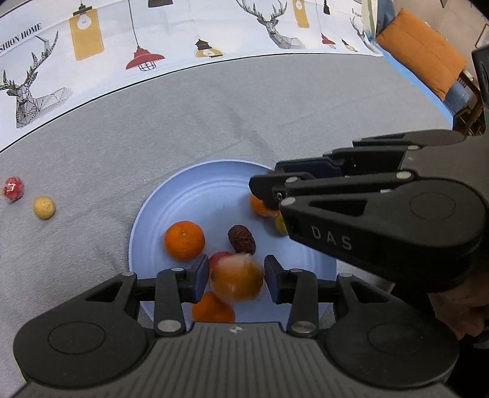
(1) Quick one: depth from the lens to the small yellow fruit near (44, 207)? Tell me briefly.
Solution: Maybe 18 cm.
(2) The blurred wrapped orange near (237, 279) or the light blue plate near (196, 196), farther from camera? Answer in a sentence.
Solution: It would be the light blue plate.
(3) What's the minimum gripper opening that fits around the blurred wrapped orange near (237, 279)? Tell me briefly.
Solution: Around 3 cm, I'd say.
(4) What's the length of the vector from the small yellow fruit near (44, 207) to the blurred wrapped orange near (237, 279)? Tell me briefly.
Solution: Best guess: 22 cm.
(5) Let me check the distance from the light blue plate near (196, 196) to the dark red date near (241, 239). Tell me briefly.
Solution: Estimated: 7 cm.
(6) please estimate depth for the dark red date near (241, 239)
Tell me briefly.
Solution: About 21 cm.
